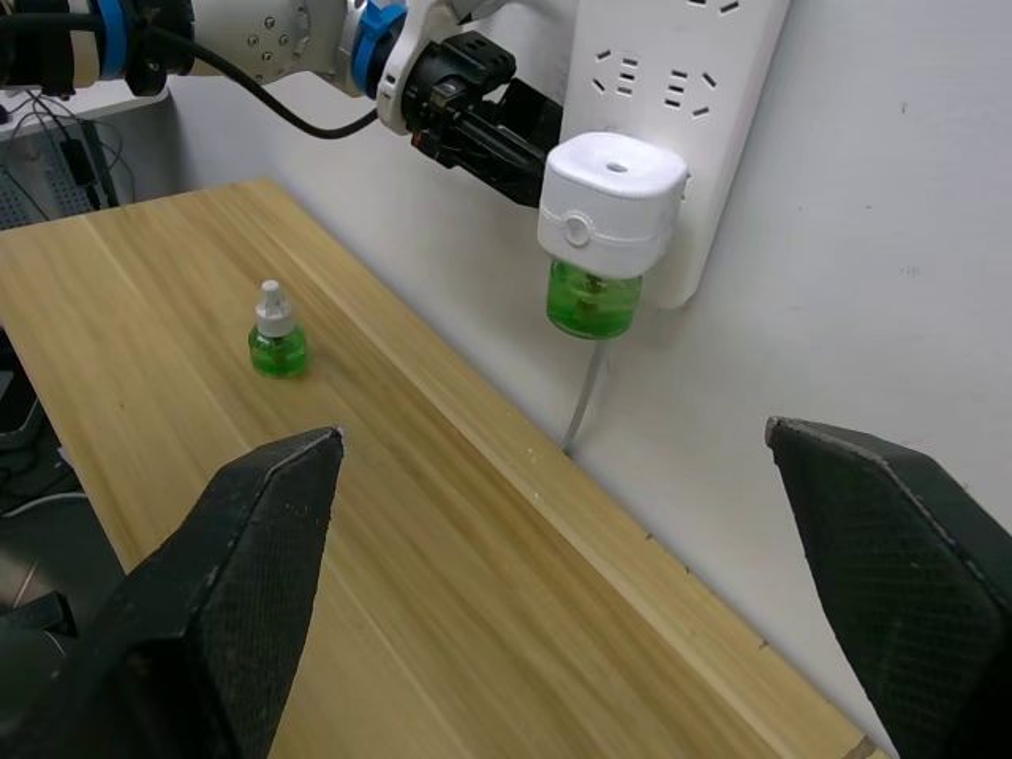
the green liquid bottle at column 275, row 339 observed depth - 482 millimetres.
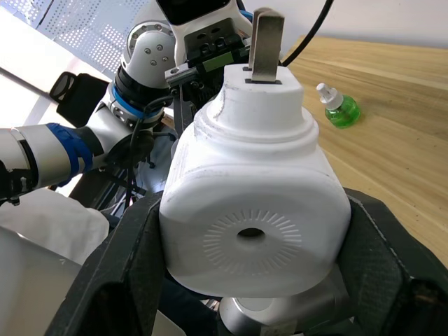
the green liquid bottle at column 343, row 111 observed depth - 404 millimetres.
